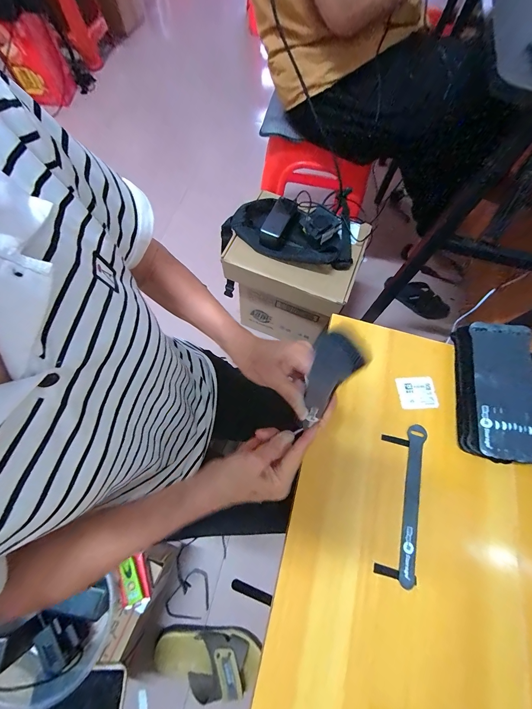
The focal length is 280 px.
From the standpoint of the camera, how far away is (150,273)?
1.188 ft

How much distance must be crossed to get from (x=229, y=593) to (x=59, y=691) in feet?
1.18

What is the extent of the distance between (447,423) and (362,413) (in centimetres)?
13.1

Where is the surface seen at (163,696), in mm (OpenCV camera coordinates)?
(-243, 813, 655)

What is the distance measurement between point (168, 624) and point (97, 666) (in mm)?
192

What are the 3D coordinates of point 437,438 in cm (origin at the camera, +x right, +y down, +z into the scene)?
(25.5, 12.5, 41.0)

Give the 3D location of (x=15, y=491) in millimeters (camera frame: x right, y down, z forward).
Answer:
(-158, 86, 174)

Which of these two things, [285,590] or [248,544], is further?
[248,544]

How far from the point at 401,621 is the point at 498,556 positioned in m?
0.17

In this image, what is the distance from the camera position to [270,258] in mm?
700

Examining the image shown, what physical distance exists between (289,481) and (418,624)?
0.26 meters

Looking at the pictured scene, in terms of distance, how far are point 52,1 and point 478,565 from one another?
2788 mm

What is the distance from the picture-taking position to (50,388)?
18.5cm

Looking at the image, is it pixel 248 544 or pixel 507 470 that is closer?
pixel 507 470

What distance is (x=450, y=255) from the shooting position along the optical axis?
0.99 m

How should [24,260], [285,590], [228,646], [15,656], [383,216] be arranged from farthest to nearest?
[383,216]
[228,646]
[15,656]
[285,590]
[24,260]

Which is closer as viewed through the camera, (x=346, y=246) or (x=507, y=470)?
(x=507, y=470)

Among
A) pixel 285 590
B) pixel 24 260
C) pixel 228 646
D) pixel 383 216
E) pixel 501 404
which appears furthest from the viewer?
pixel 383 216

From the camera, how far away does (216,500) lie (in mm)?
272

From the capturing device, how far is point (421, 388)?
43.7 centimetres

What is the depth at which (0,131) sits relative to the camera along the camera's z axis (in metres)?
0.17

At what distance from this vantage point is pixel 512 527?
0.39 m

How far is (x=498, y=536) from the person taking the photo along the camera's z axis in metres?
0.39
